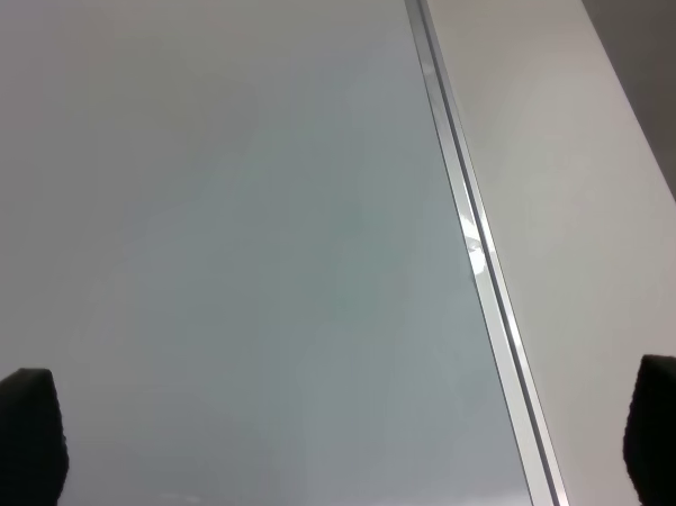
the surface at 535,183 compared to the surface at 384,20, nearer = the surface at 535,183
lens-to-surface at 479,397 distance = 372 mm
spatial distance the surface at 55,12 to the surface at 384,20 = 270 mm
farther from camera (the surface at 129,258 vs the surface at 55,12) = the surface at 55,12
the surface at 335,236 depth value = 438 mm
